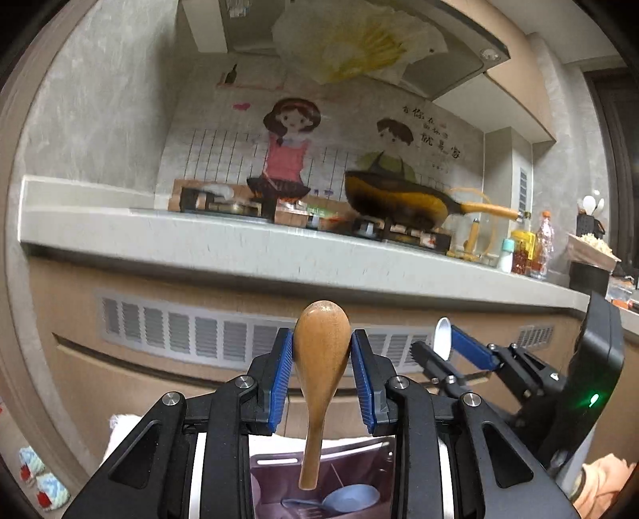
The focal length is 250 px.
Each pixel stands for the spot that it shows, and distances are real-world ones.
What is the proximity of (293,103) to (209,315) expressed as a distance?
2.629 ft

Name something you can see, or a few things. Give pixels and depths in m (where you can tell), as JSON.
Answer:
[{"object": "blue spoon", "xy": [352, 498]}, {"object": "wooden spoon", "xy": [320, 371], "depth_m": 0.108}, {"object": "wok", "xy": [399, 200], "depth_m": 0.498}, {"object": "purple utensil holder", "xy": [280, 479], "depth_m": 0.189}, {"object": "kitchen counter", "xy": [200, 236], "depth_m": 0.230}, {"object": "white spoon", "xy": [442, 337], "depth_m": 0.182}]

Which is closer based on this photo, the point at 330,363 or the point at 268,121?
the point at 330,363

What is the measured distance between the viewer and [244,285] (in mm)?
274

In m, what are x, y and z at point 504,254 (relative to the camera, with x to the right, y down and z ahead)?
(0.646, -0.051, 0.686)

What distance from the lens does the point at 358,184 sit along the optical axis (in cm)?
54.9

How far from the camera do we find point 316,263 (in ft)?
0.854

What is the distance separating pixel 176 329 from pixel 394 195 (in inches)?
18.71

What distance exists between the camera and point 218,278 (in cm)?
26.6

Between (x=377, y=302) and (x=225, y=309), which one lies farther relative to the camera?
(x=377, y=302)

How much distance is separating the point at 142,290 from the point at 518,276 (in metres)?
0.589

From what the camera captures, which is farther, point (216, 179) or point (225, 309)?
point (216, 179)

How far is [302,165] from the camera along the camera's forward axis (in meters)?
0.791

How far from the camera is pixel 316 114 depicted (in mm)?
761

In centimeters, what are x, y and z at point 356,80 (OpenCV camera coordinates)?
(14.4, -74.4, 75.3)

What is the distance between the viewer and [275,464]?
19.1 centimetres

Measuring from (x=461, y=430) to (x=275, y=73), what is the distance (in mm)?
1032

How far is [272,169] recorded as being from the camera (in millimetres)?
774
